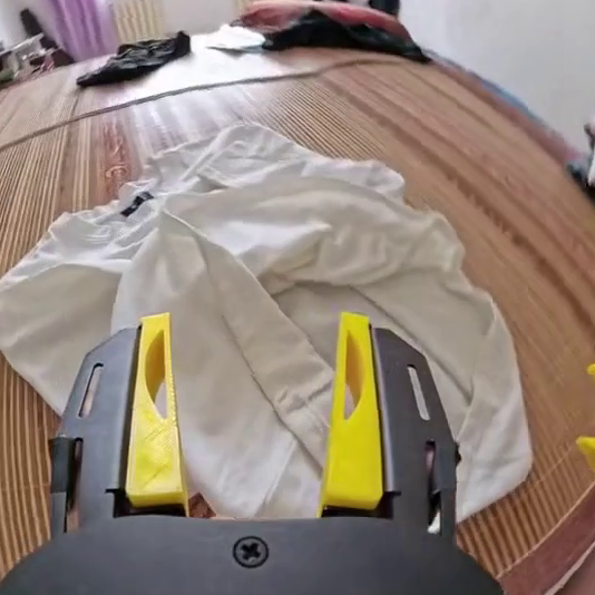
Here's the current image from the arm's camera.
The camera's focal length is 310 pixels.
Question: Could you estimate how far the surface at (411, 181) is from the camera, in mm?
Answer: Maybe 755 millimetres.

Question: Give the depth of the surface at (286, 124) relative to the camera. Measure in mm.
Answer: It's 885 millimetres away.

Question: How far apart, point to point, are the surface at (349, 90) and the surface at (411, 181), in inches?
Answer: About 23.5 inches, straight-line.

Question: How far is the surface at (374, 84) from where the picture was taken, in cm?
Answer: Roughly 110.7 centimetres.

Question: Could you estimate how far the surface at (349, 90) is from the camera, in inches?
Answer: That's 42.3 inches.

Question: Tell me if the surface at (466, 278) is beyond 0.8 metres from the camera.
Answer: no

